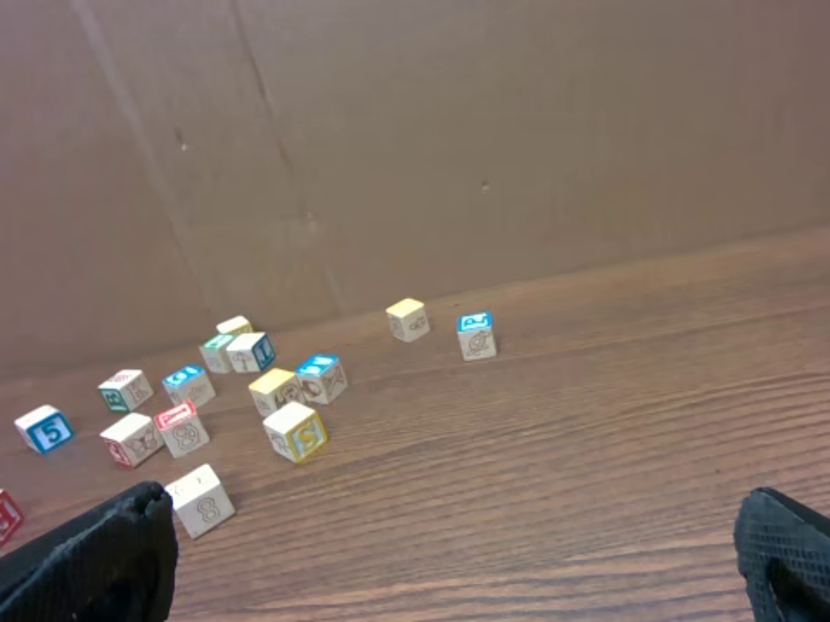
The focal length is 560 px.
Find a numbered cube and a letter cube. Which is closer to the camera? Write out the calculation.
Numbered cube: pixel (45, 429), depth ~ 50.8 cm
Letter cube: pixel (134, 441), depth ~ 44.9 cm
Compare the depths: 44.9 < 50.8
Closer: letter cube
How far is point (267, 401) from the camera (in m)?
0.462
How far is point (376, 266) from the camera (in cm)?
62.4
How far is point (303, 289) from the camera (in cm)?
63.6
